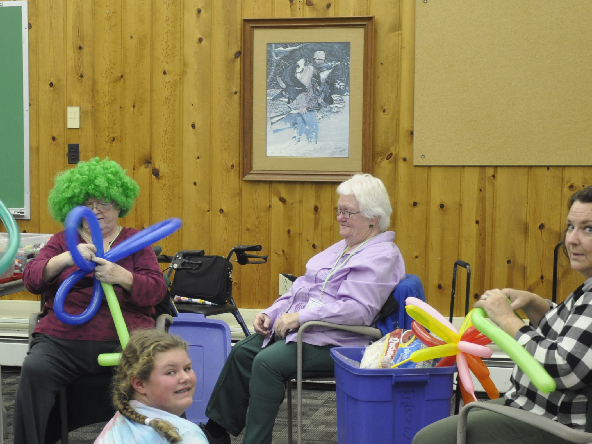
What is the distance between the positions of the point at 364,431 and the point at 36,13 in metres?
3.30

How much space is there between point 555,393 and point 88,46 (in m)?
3.75

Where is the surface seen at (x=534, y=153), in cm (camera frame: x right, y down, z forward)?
(123, -35, 519)

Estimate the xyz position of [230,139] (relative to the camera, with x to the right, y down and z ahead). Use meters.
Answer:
(-0.37, -0.45, 5.36)

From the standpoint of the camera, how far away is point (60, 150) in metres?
5.46

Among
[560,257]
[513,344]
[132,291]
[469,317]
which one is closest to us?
[513,344]

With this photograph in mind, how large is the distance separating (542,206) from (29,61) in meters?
2.93

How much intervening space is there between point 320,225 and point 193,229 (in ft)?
2.35

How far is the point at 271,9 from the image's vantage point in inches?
208

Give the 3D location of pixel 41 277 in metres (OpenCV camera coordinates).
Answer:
(-0.98, 0.21, 3.63)

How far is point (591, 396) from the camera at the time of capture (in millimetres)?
2318

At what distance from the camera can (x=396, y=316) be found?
382cm

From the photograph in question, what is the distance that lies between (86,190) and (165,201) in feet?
5.61

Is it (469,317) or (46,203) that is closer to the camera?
(469,317)

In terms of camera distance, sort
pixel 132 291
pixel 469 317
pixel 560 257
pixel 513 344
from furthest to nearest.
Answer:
pixel 560 257, pixel 132 291, pixel 469 317, pixel 513 344

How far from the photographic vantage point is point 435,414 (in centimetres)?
336

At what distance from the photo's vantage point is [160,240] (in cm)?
423

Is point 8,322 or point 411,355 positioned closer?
point 411,355

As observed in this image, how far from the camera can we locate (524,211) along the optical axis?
522 centimetres

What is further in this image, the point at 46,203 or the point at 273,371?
the point at 46,203

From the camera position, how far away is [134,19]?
17.6 feet

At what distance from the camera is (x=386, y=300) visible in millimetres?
3796

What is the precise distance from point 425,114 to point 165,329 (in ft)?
6.98
